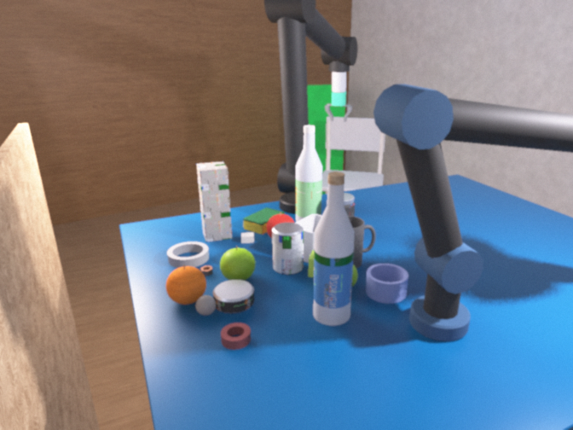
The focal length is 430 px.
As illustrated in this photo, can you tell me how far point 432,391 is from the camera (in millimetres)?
685

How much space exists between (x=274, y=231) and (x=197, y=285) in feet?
0.71

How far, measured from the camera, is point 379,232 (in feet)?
4.13

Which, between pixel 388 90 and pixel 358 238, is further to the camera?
pixel 358 238

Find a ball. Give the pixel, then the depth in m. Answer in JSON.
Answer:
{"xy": [205, 305], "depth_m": 0.877}

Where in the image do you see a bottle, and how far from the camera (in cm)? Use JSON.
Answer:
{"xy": [309, 178], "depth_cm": 122.0}

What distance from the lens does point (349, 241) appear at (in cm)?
79.4

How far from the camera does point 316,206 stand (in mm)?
1260

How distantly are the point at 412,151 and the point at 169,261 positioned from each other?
68.7cm

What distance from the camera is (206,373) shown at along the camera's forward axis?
743 millimetres

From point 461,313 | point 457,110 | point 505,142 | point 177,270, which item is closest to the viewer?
point 457,110

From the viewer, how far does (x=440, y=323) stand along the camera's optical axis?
0.79 metres

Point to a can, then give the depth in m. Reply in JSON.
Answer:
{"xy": [287, 248], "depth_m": 1.010}

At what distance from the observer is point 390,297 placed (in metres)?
0.91

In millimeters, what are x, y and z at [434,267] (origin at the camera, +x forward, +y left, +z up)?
(762, -267, -95)

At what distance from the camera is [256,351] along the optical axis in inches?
31.12

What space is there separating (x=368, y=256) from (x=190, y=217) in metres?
0.59

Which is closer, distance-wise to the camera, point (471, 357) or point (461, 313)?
point (471, 357)

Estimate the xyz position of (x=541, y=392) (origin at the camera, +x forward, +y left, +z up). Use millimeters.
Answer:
(674, -415, -288)

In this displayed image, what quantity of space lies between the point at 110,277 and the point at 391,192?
189.0cm
